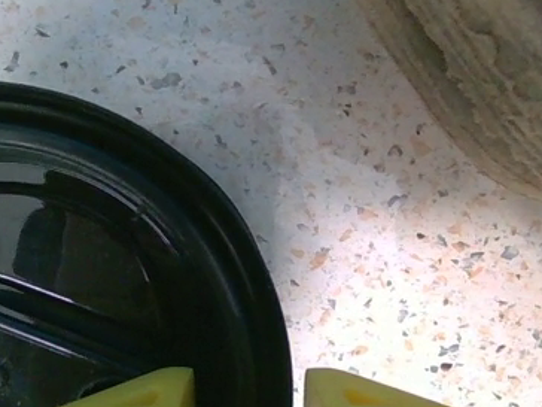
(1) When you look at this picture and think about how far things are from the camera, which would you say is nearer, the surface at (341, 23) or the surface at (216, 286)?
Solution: surface at (216, 286)
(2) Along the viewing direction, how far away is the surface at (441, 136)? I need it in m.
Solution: 0.150
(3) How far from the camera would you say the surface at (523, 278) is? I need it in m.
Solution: 0.156
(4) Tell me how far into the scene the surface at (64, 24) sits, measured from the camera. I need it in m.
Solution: 0.141
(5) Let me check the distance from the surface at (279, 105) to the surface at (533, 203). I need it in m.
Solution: 0.070
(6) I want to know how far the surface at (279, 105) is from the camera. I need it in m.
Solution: 0.147
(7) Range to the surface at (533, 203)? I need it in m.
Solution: 0.153
